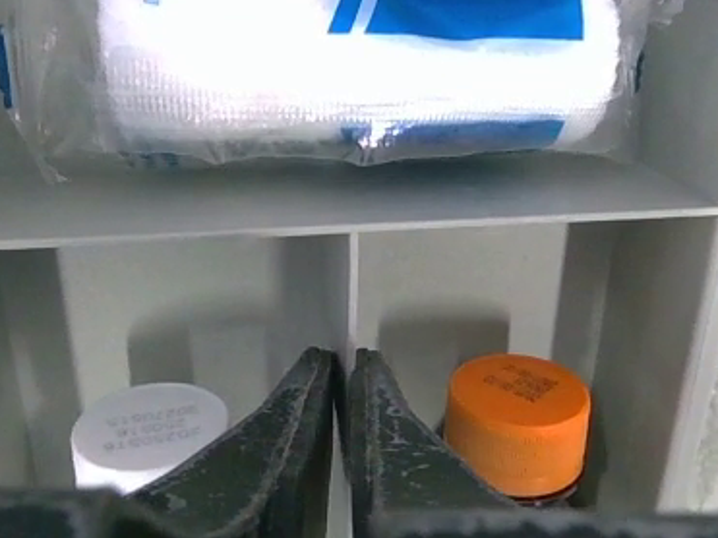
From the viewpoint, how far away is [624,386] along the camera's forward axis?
0.546 feet

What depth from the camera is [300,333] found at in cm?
16.3

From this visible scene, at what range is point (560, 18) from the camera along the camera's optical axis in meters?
0.117

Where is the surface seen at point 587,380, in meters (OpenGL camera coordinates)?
(0.055, -0.027, -0.182)

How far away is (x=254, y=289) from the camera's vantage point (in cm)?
15.9

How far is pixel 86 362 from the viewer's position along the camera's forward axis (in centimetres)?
15.8

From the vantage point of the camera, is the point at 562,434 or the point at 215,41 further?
the point at 562,434

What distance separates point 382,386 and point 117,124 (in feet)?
0.184

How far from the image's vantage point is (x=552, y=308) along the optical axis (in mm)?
173

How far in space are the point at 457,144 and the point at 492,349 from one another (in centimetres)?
6.5

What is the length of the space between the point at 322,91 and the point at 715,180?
0.069 m

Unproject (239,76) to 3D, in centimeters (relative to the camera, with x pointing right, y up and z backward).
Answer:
(-1.7, 2.8, -11.2)

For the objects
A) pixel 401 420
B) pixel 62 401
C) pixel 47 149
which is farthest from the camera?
pixel 62 401

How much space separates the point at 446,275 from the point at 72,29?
0.089 m

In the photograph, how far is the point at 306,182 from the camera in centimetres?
13.3

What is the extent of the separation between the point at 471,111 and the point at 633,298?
67 millimetres

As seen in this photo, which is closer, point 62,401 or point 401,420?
point 401,420

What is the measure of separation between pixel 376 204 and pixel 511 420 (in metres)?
0.051

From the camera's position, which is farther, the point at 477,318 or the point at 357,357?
the point at 477,318

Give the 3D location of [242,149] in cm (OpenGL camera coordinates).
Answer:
(-1.8, 1.9, -12.1)

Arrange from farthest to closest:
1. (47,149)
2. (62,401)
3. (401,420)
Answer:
(62,401) > (47,149) > (401,420)

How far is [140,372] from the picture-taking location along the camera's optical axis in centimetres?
16.1

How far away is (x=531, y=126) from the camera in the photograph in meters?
0.124
